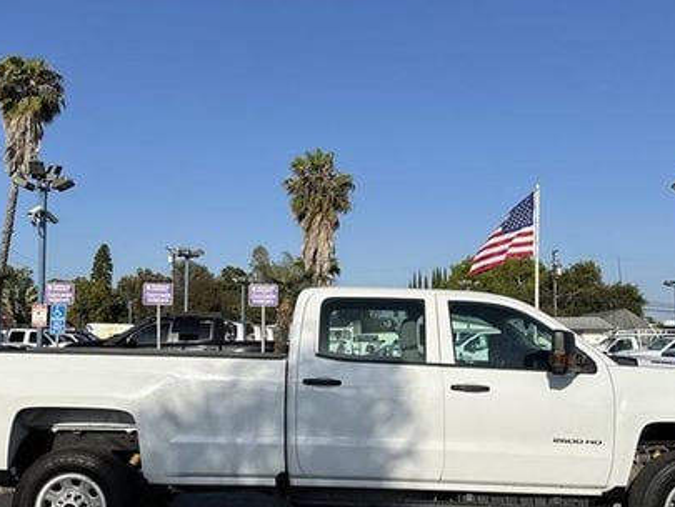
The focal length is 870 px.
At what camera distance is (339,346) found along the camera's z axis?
6389 millimetres

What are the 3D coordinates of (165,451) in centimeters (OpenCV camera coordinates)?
(-123, 141, 617)

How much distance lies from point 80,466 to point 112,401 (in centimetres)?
51

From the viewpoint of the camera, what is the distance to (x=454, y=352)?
6.30 metres

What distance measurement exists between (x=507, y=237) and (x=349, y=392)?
1690cm

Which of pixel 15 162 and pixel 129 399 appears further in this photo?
pixel 15 162

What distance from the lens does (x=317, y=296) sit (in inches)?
259

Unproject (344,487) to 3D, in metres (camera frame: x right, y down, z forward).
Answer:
(0.05, 1.67, 6.12)

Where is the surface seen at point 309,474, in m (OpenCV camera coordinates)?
(-0.20, 1.57, 6.10)

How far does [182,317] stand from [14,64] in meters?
26.2

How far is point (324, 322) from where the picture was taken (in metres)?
6.46

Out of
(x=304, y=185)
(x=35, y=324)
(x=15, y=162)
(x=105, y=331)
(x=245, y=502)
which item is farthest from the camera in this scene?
(x=105, y=331)

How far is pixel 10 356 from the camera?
6343mm

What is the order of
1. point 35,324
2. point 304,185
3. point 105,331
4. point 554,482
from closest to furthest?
point 554,482 < point 35,324 < point 304,185 < point 105,331

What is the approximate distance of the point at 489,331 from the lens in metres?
6.43

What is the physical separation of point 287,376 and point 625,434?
96.3 inches

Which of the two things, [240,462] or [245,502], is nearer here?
[240,462]

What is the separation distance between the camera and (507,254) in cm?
2168

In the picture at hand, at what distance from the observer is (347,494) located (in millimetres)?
6099

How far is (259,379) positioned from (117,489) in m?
1.28

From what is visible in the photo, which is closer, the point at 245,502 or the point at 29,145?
the point at 245,502

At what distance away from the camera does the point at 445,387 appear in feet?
20.1

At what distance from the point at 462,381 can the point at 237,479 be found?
1.76 metres
